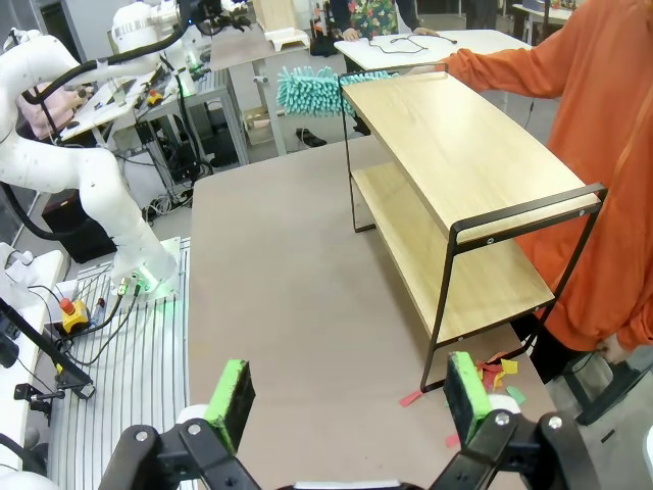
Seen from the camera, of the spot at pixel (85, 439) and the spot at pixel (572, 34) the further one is the spot at pixel (85, 439).
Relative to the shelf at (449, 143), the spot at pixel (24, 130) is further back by 1.51 m.
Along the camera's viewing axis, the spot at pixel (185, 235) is 2.25 m out.
